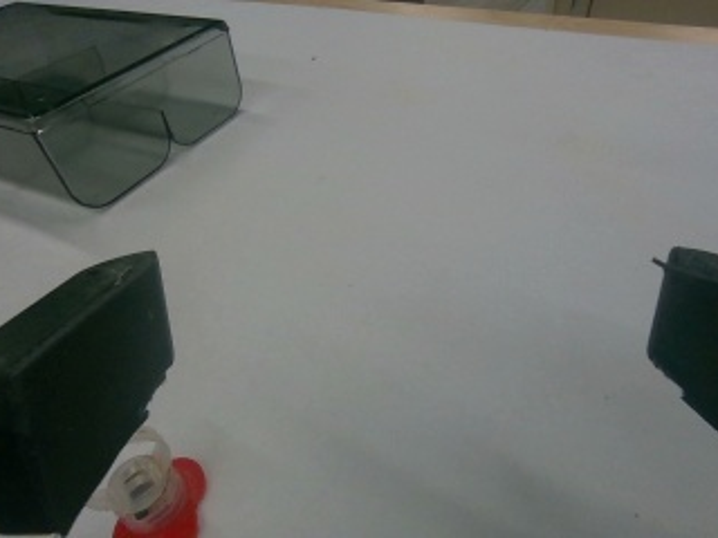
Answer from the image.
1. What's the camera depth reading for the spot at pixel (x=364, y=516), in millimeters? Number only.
119
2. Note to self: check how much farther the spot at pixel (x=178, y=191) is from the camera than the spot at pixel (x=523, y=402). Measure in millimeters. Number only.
102
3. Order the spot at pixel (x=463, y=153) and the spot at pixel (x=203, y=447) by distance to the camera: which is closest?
spot at pixel (x=203, y=447)
